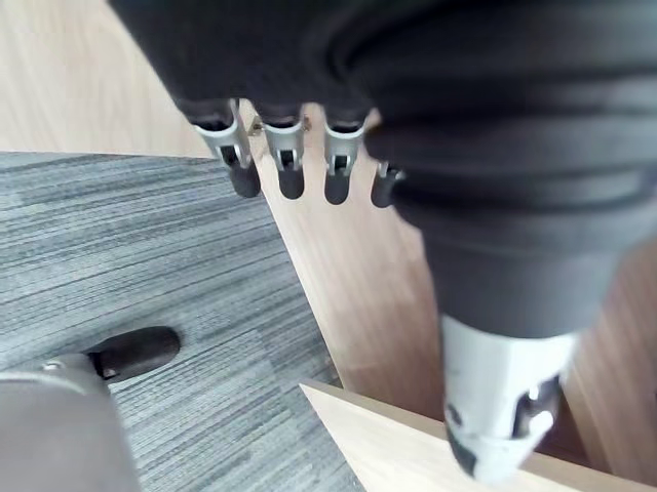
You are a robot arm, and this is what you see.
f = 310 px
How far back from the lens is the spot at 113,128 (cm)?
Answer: 40.8
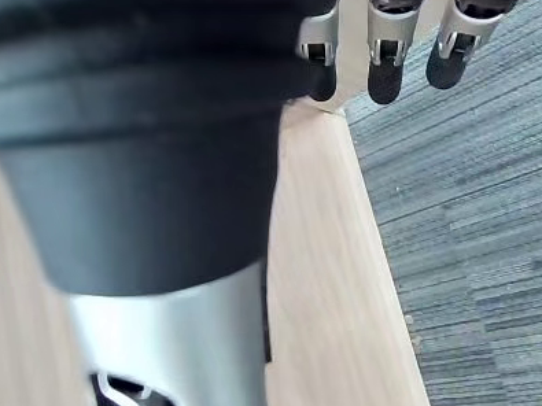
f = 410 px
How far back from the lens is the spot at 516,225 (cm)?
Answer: 54.1
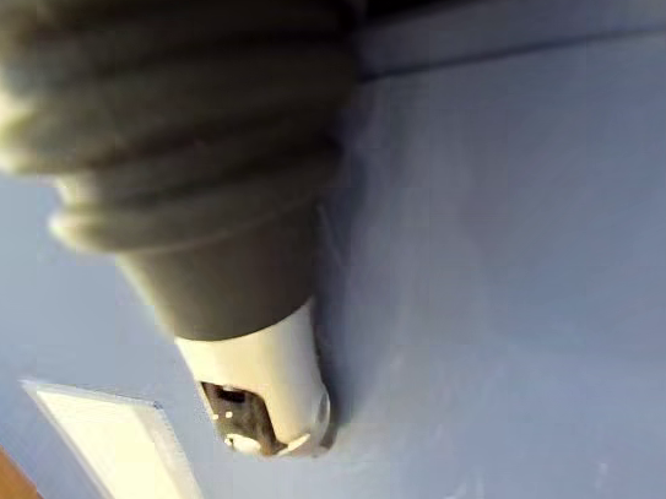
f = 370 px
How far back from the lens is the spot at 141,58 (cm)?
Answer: 6.1
